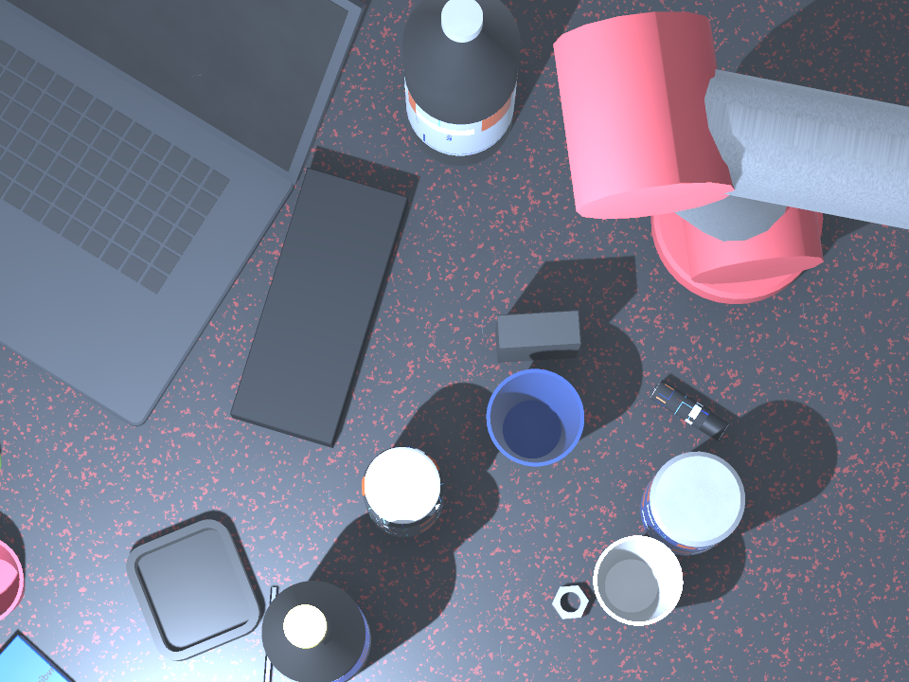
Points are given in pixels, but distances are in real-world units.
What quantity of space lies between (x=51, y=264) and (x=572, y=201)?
0.430 meters

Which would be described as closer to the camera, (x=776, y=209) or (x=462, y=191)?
(x=776, y=209)

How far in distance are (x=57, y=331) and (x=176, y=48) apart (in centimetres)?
24.9

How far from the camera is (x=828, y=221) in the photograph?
225.6 centimetres

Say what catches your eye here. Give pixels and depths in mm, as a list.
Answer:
- cup [535,417]: 2228 mm
- box [538,336]: 2153 mm

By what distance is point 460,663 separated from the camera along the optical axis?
2.204 m

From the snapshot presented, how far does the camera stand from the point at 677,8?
2281mm

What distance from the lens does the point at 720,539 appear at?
6.926 feet

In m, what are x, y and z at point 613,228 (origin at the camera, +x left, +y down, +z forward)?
(-0.131, -0.092, 2.254)

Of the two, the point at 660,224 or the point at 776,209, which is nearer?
the point at 776,209

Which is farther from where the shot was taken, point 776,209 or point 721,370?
point 721,370

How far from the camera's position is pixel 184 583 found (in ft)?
7.248

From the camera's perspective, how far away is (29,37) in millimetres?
2263

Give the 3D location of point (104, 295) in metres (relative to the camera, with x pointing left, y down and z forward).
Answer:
(0.285, -0.037, 2.233)

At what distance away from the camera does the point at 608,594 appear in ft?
7.244

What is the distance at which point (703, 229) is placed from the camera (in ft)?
6.806

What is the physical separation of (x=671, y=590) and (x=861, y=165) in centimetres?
49.7

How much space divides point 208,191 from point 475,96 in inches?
12.32
